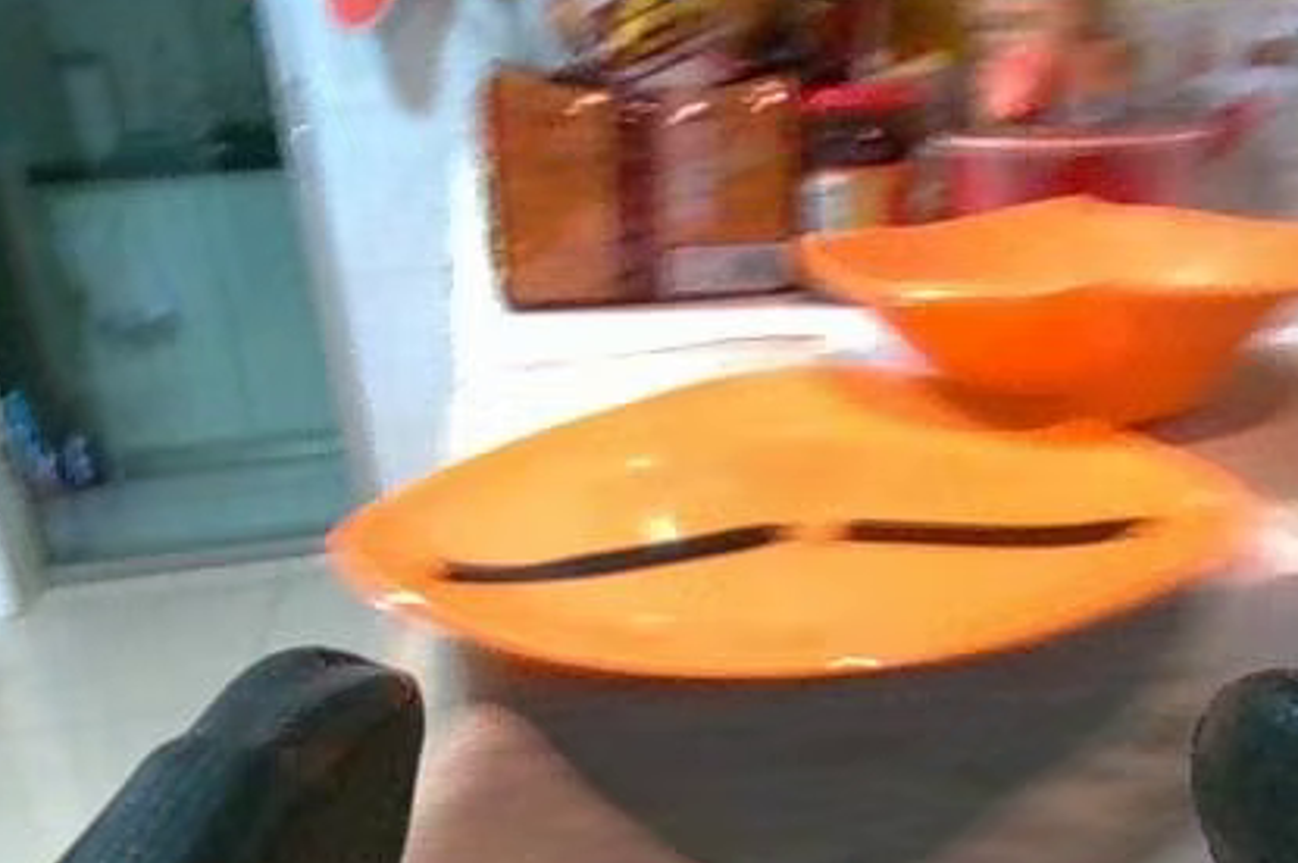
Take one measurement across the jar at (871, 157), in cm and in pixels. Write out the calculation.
Actual size ≈ 5.2 cm
Edge pixels: (808, 154), (908, 159)
Size in pixels = sqrt((908 - 808)^2 + (159 - 154)^2) = 100 px
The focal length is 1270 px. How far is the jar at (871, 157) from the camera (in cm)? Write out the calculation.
Distance from the camera = focal length * actual size / size in pixels = 1270 * 5.2 / 100 = 66.0 cm
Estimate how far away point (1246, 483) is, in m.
0.381
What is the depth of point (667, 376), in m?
0.544
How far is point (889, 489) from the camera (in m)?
0.383
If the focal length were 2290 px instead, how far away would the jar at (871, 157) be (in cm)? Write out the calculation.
Distance from the camera = focal length * actual size / size in pixels = 2290 * 5.2 / 100 = 119.1 cm
